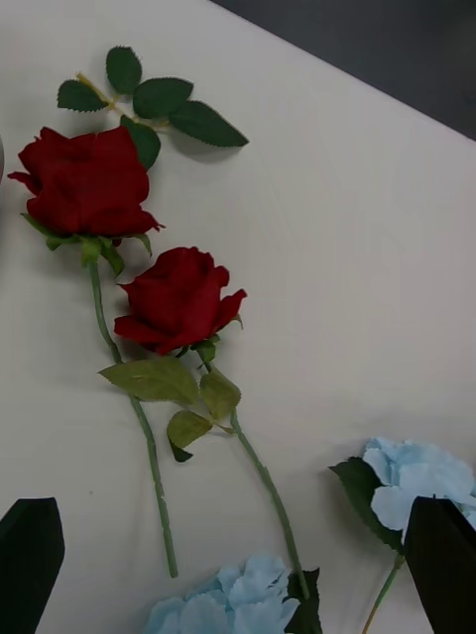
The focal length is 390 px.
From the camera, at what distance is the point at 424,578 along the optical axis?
0.093 meters

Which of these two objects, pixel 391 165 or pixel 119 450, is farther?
pixel 391 165

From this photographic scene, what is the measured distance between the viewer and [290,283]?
14.12 inches

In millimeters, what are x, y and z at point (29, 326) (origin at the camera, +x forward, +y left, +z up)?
(265, 142, -6)

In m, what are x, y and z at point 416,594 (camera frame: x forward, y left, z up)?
(0.396, -0.185, -0.287)

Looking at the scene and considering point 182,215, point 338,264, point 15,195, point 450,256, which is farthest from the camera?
point 450,256

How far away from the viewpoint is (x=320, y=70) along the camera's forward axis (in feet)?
1.289

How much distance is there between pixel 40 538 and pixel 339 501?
33.0cm

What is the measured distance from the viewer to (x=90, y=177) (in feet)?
0.737

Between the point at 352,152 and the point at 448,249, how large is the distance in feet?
0.549

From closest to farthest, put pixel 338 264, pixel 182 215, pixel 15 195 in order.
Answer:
pixel 15 195 → pixel 182 215 → pixel 338 264

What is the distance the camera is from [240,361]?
1.088ft

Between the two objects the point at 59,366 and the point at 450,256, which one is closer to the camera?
the point at 59,366

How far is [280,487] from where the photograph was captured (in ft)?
1.111

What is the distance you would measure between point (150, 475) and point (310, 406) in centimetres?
15.4

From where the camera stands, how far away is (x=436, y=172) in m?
0.457

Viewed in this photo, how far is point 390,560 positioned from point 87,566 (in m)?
0.291

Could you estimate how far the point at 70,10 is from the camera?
29.3cm

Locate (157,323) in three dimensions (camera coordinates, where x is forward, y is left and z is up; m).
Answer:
(0.257, 0.052, -0.004)

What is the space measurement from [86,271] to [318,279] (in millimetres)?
208

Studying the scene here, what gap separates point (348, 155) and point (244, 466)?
32.2 cm

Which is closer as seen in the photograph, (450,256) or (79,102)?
(79,102)

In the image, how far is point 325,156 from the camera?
0.387m
